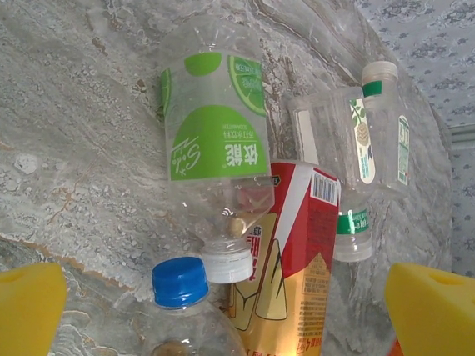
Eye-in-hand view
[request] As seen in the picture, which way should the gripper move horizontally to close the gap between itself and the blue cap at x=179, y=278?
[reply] Left
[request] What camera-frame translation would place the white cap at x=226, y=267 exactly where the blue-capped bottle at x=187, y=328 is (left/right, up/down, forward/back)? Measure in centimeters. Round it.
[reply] 3 centimeters left, 5 centimeters down, 2 centimeters forward
